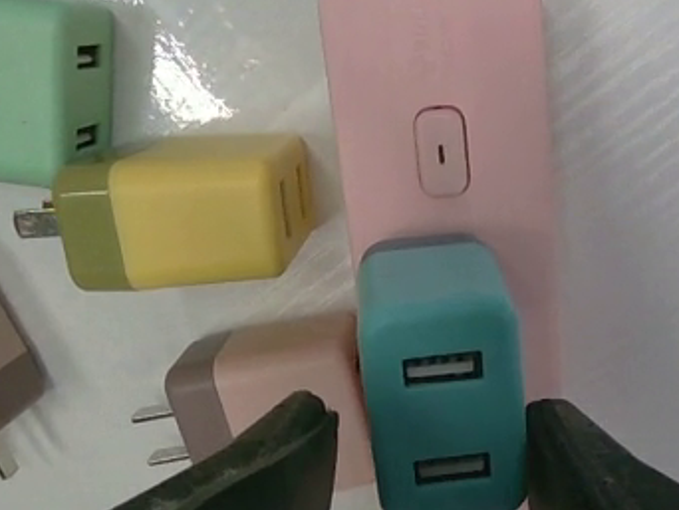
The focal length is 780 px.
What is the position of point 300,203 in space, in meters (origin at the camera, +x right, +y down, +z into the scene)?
(-0.008, -0.012, 0.185)

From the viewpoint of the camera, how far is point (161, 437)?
0.734 ft

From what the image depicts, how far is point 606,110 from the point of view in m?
0.178

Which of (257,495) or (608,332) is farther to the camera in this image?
(608,332)

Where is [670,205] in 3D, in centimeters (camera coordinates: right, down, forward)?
(8.0, -1.2, 18.1)

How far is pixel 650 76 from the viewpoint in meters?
0.174

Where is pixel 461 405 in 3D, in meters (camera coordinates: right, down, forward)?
(0.020, 0.024, 0.123)

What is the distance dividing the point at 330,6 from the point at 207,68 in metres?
0.045

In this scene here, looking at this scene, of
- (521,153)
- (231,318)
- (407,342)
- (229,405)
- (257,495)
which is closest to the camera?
(257,495)

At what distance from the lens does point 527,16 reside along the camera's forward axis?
0.150 m

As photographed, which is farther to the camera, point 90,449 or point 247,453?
point 90,449

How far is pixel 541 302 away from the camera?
16.5cm

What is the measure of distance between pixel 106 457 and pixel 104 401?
1.8cm

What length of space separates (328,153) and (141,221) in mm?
51

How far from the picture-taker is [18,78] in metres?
0.173

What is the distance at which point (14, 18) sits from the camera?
170 millimetres

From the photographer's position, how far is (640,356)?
19.3 cm

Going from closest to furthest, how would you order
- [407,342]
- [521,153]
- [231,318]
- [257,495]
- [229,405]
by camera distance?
[257,495]
[407,342]
[521,153]
[229,405]
[231,318]

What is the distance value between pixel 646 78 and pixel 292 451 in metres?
0.124

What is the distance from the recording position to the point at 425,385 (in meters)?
0.123

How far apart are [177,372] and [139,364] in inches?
1.22

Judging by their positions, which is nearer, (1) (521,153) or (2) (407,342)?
(2) (407,342)

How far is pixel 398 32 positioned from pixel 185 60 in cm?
5.9
